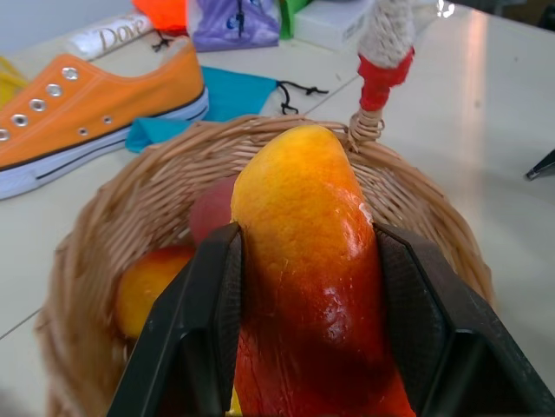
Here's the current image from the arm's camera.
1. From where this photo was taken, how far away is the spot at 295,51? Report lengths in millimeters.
roughly 476 mm
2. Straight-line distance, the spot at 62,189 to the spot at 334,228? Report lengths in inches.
roughly 12.1 in
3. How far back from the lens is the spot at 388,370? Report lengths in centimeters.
roughly 7.9 cm
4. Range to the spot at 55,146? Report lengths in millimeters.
roughly 300 mm
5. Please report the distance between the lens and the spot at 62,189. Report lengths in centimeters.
roughly 30.9 cm
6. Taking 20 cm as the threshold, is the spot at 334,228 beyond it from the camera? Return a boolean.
false
